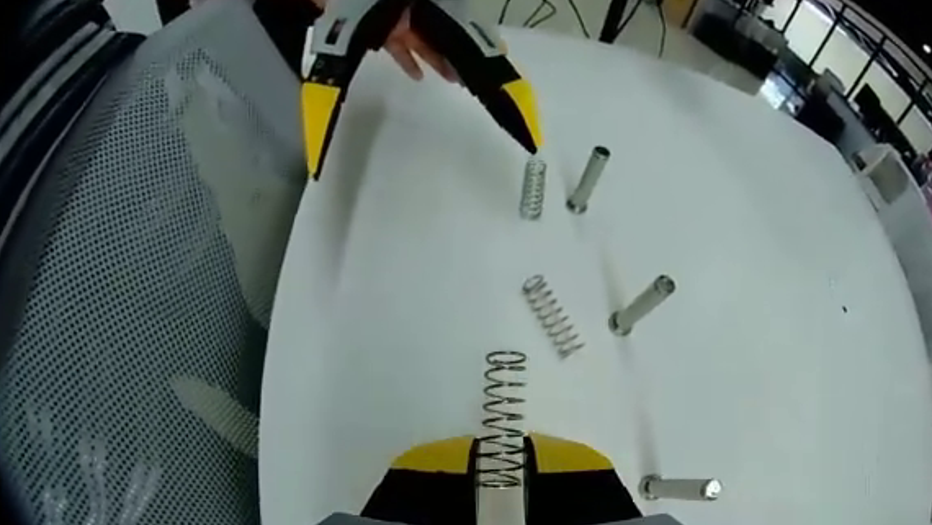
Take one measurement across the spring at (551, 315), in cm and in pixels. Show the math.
Real size ≈ 5.3 cm
Edges: (530, 279), (573, 352)
Size in pixels = sqrt((573 - 530)^2 + (352 - 279)^2) = 85 px
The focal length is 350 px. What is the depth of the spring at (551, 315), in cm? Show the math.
Depth = focal length * real size / size in pixels = 350 * 5.3 / 85 = 21.8 cm
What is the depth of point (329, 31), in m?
0.134
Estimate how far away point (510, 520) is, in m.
0.151
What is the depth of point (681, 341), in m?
0.213
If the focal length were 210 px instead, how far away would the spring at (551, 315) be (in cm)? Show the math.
Depth = focal length * real size / size in pixels = 210 * 5.3 / 85 = 13.1 cm
